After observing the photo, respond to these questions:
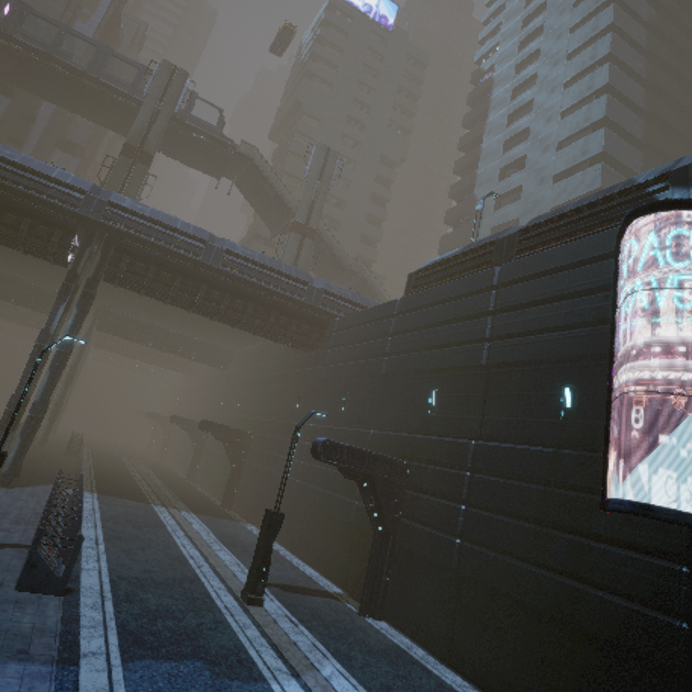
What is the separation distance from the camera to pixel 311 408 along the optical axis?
88.6 ft

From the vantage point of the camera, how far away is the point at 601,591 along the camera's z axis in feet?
36.2

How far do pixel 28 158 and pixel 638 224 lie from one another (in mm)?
24610

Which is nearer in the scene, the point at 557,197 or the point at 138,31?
the point at 557,197

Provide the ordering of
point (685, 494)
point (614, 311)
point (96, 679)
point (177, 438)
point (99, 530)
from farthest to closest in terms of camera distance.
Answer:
point (177, 438)
point (99, 530)
point (614, 311)
point (685, 494)
point (96, 679)

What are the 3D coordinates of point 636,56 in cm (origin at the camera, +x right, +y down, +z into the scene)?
(2261, -2271, 3668)

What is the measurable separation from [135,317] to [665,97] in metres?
48.2

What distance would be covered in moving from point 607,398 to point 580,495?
2355 millimetres

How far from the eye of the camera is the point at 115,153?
71118 millimetres

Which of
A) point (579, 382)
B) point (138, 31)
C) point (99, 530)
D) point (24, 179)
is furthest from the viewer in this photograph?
point (138, 31)

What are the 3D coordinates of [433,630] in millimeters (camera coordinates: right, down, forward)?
(2447, 7978, 14884)

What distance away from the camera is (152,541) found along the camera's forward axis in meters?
18.5

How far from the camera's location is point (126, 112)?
36.3 meters

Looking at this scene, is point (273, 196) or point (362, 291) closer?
point (273, 196)

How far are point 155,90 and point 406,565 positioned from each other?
119 feet

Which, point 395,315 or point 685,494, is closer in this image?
point 685,494

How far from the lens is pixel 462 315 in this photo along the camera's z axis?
17611 mm

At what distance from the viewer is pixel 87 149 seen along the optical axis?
4915cm

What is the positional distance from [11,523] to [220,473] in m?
22.3

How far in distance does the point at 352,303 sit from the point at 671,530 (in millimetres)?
20068

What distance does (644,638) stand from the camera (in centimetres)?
1005

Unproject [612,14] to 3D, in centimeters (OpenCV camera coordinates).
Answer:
(2054, -2575, 3590)

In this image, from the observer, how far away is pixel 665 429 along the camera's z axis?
1090cm
